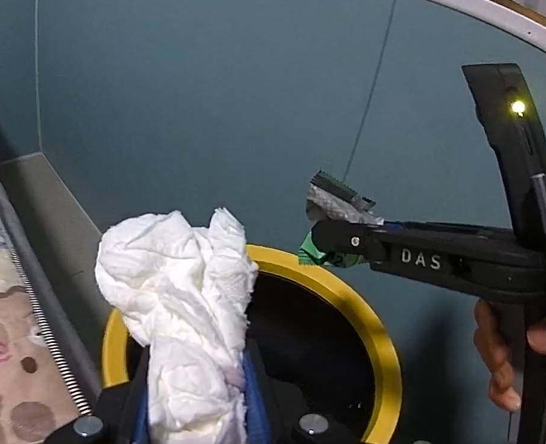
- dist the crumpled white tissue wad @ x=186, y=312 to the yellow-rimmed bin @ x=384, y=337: 292 millimeters
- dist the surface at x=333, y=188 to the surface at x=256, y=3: 381 millimeters
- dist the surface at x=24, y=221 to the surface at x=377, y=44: 1268 millimeters
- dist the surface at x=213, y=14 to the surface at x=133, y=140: 409 millimeters
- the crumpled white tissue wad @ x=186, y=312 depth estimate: 112 millimeters
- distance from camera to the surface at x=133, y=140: 828 millimeters
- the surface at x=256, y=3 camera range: 471 millimeters
